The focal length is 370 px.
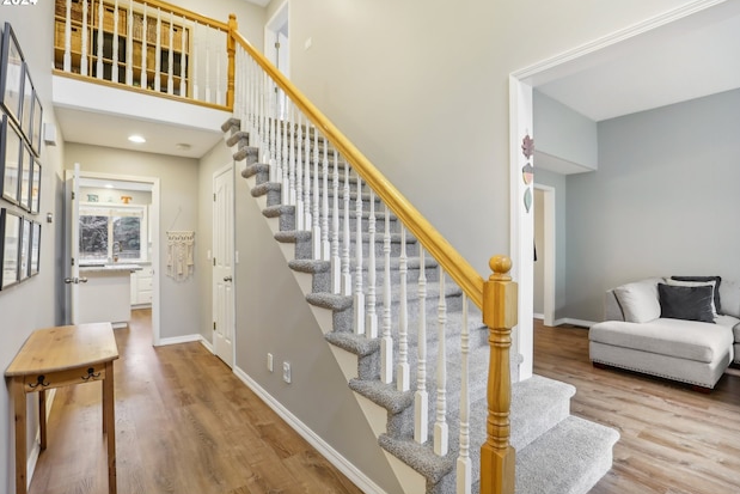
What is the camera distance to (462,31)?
2.65 m

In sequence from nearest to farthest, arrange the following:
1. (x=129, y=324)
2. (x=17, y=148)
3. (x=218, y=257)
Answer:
(x=17, y=148) → (x=218, y=257) → (x=129, y=324)

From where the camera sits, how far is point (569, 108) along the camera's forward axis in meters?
4.81

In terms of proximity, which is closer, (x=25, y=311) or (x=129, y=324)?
(x=25, y=311)

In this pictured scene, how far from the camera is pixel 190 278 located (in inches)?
194

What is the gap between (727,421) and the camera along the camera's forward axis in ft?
8.86

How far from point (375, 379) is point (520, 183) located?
1.46 metres

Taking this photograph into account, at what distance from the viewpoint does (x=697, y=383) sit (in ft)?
10.6

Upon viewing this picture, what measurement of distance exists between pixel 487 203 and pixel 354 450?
1.72 metres

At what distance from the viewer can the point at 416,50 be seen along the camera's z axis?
306cm

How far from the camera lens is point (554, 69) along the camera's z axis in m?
2.14

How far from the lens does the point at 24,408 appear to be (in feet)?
5.03

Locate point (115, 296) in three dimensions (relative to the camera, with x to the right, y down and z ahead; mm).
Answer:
(-4026, 772, 5743)

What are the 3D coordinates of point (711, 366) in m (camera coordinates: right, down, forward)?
(2.90, 1.01, 3.15)

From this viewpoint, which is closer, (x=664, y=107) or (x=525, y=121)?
(x=525, y=121)

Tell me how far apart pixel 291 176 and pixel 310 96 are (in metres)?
2.53

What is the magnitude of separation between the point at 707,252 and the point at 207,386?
5804mm

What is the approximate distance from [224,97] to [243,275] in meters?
2.63

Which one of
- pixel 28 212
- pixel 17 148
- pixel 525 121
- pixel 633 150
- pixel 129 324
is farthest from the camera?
pixel 129 324

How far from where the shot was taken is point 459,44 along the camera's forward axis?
8.75 ft

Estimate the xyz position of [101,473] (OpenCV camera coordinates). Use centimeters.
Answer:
(-156, 131, 211)

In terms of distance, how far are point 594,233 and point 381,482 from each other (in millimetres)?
5083

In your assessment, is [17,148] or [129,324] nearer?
[17,148]
